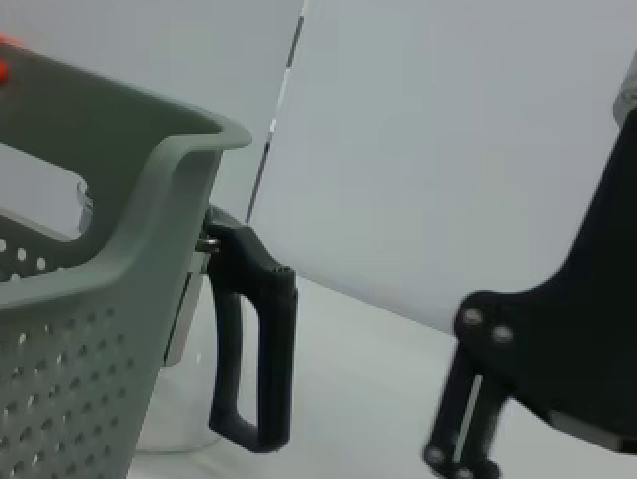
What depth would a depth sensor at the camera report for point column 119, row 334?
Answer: roughly 35.7 cm
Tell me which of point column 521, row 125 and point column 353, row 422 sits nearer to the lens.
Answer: point column 353, row 422
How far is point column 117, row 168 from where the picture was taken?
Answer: roughly 42.4 cm
